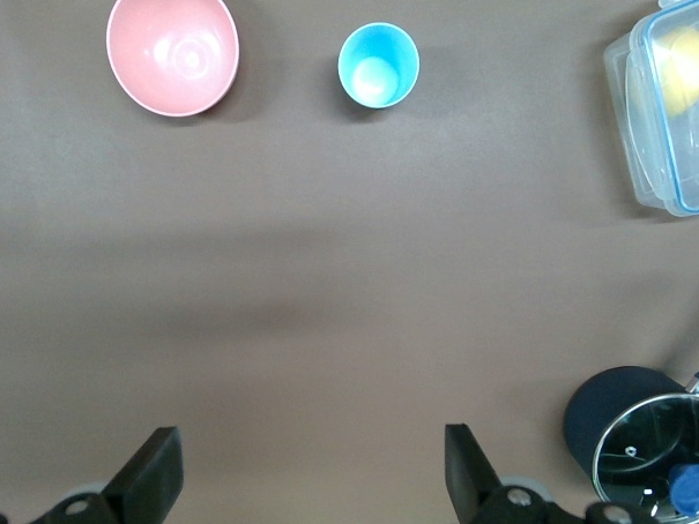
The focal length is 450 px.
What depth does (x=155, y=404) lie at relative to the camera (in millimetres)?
585

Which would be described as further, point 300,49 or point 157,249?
point 157,249

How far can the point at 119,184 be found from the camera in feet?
1.741

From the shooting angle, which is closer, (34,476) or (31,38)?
(31,38)

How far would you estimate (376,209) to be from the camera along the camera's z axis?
1.748 ft

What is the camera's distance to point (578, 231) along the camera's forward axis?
53.5cm

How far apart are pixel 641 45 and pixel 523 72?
0.110 m

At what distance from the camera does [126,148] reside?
1.714 ft

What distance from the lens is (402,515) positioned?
61.5cm

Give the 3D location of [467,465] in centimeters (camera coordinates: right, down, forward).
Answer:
(3.2, 5.6, 12.1)

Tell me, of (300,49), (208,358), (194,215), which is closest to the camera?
(300,49)

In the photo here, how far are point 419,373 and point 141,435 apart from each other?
38.3 centimetres

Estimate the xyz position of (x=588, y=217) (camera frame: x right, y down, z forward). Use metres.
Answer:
(0.284, -0.053, 0.532)

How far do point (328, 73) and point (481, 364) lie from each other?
1.306 feet

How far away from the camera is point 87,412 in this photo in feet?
1.930

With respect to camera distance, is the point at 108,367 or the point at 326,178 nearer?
the point at 326,178

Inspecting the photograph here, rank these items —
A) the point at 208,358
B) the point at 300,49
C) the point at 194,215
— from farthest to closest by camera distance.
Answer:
the point at 208,358
the point at 194,215
the point at 300,49

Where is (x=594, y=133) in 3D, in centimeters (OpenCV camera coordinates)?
(28.1, -14.8, 51.3)

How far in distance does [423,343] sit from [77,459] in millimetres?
499

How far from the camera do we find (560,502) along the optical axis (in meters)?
0.610

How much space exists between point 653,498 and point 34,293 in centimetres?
80.3

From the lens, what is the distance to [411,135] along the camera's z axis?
1.692 feet

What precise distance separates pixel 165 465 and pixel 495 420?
0.535 m
